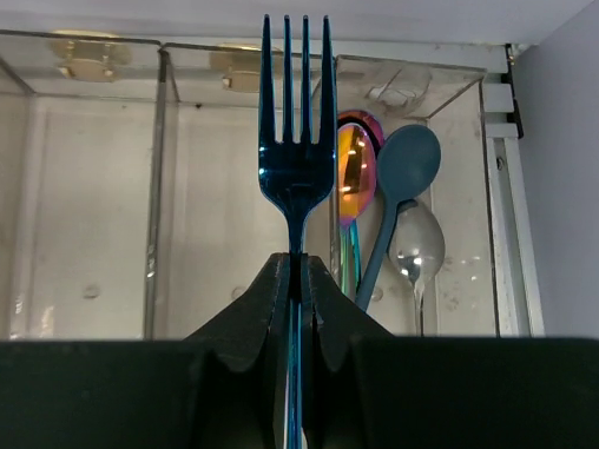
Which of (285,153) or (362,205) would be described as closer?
(285,153)

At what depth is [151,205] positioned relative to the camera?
0.804ft

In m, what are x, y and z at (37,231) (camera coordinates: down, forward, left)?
(0.004, 0.243, 0.139)

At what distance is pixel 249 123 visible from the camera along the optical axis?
0.886ft

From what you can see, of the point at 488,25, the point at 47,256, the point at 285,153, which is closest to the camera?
the point at 285,153

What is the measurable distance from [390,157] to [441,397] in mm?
241

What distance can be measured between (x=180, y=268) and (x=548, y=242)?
0.797 ft

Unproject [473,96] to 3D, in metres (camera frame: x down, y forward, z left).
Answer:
(-0.083, 0.295, -0.112)

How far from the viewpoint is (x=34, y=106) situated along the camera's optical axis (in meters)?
0.250

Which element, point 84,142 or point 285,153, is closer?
point 285,153

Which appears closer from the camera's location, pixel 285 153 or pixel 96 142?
pixel 285 153

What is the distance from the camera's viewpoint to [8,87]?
0.734 ft

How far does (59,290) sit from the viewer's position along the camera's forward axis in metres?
0.242

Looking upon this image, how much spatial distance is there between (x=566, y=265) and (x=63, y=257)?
1.001 feet

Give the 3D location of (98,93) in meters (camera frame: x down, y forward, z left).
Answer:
(-0.072, 0.251, 0.111)

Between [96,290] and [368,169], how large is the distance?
161mm

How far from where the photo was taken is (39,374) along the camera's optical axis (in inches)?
1.28

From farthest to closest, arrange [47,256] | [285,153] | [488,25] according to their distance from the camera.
[488,25]
[47,256]
[285,153]

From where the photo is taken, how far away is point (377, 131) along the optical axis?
10.32 inches

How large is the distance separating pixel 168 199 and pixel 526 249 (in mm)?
235

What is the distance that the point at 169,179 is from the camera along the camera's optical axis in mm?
255

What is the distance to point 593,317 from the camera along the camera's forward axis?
0.941ft

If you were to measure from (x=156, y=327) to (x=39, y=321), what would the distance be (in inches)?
2.40
